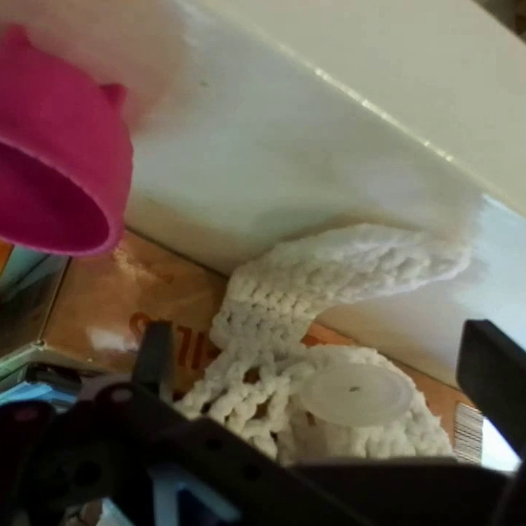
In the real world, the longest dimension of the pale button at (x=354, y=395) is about 36 millimetres.
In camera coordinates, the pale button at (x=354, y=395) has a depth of 173 millimetres.
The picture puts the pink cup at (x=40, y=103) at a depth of 116 millimetres.
